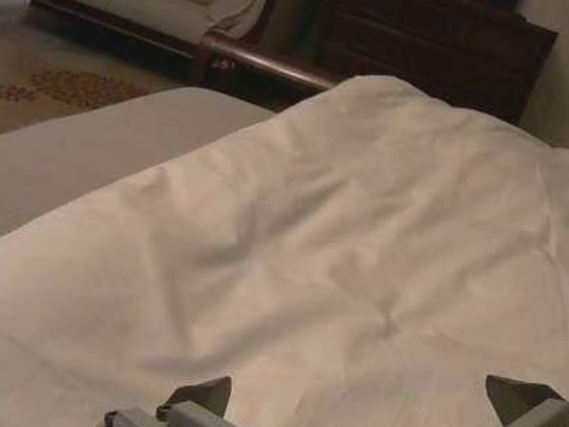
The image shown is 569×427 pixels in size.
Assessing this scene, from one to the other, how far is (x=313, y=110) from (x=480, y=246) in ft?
1.457

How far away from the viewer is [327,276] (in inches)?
20.58

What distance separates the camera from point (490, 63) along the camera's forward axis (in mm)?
2807

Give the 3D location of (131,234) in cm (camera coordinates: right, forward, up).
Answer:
(-11.8, 44.8, -1.7)

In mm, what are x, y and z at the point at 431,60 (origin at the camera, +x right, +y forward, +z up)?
(761, 2903, 785)

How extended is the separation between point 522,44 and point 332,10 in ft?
3.222

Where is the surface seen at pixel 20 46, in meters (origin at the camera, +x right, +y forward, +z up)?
(-1.357, 3.084, 0.857)

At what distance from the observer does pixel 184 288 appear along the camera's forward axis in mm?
435

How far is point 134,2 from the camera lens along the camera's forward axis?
3.103 metres

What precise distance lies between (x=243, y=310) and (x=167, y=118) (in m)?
0.951

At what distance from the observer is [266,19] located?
289.3cm

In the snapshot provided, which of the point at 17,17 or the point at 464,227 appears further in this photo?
the point at 17,17

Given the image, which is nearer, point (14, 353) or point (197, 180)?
point (14, 353)

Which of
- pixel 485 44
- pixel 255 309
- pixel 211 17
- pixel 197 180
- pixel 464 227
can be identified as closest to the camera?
pixel 255 309

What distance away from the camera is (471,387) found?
414 mm

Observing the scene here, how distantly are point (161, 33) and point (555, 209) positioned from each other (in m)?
2.642

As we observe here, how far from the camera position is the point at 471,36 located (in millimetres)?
2805

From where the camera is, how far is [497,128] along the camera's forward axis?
1351 mm

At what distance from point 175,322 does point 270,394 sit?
86 mm

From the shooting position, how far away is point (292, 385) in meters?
0.380

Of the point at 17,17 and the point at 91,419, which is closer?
the point at 91,419

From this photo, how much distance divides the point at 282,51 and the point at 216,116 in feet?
6.113

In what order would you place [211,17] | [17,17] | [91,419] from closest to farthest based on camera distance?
1. [91,419]
2. [211,17]
3. [17,17]
